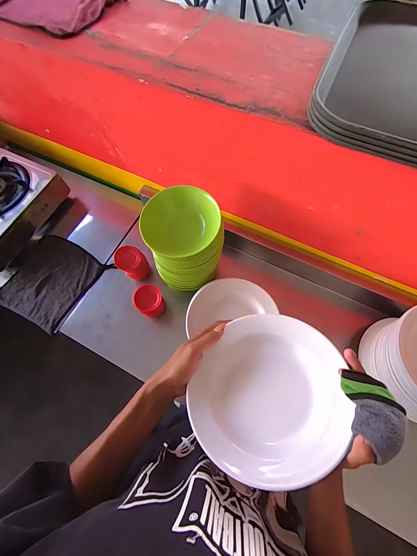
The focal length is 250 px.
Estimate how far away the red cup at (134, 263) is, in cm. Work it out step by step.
Edge pixels: (116, 250), (148, 275)
Real span ≈ 12.0 cm
Span in the image = sqrt((148 - 116)^2 + (275 - 250)^2) = 41 px
Depth = focal length * real span / span in the image = 250 * 12.0 / 41 = 73.2 cm
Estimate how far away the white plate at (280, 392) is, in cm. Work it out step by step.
Edge pixels: (270, 314), (271, 491)
Real span ≈ 25.3 cm
Span in the image = sqrt((271 - 270)^2 + (491 - 314)^2) = 177 px
Depth = focal length * real span / span in the image = 250 * 25.3 / 177 = 35.7 cm
